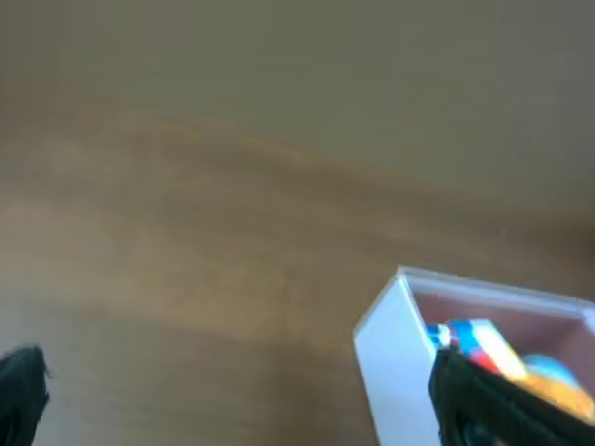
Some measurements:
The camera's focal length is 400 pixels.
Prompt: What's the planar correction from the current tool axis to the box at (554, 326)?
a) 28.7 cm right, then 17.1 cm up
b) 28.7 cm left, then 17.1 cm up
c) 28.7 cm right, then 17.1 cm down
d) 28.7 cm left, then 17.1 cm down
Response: c) 28.7 cm right, then 17.1 cm down

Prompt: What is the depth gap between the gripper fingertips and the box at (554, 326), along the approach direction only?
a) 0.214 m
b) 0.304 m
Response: a) 0.214 m

